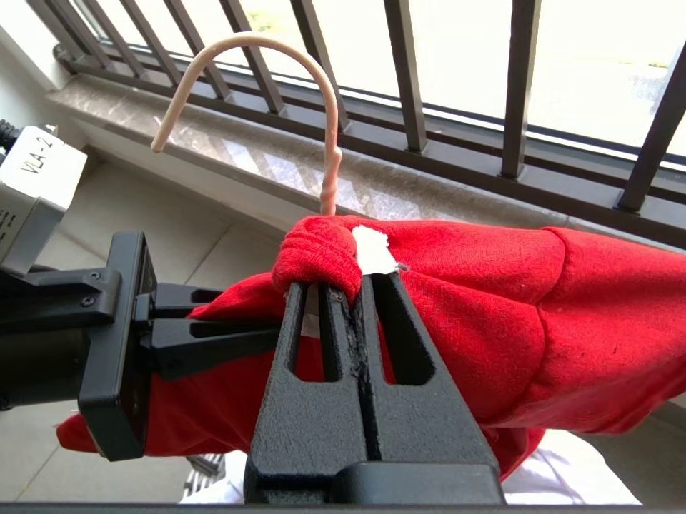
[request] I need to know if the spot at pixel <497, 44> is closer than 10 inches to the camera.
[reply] no
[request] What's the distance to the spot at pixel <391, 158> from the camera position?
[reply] 26 inches
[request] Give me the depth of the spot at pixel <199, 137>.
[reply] 34 inches
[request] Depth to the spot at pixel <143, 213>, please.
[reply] 48 inches
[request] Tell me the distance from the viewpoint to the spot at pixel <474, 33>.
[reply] 21 inches
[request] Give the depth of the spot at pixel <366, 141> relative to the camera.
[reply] 26 inches
